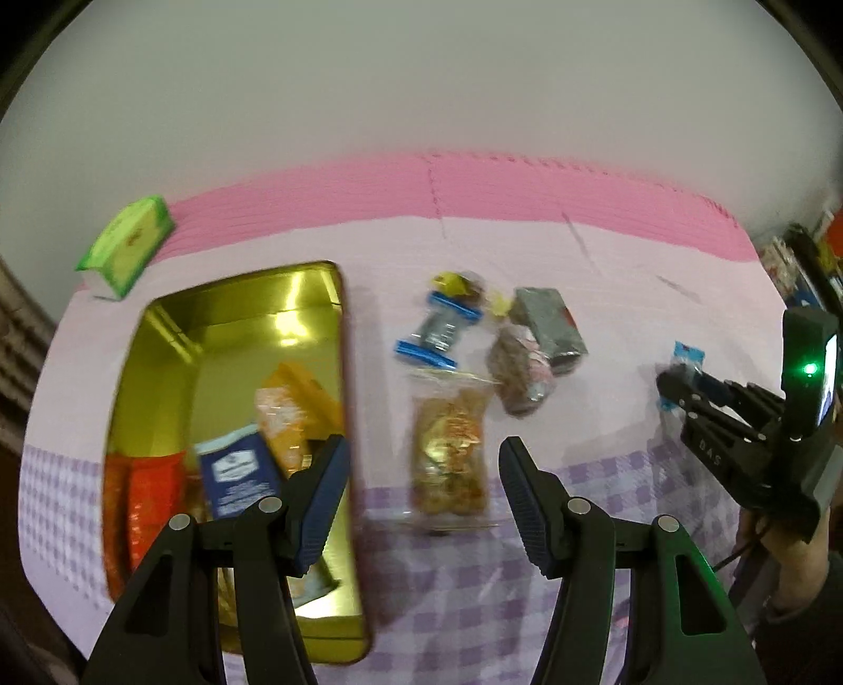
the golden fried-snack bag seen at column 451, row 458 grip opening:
0.040m
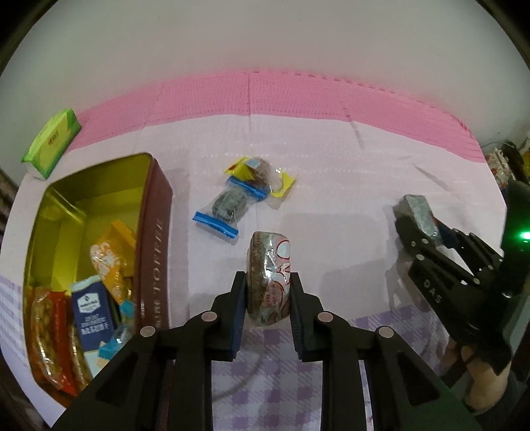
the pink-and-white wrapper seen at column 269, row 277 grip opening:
0.023m
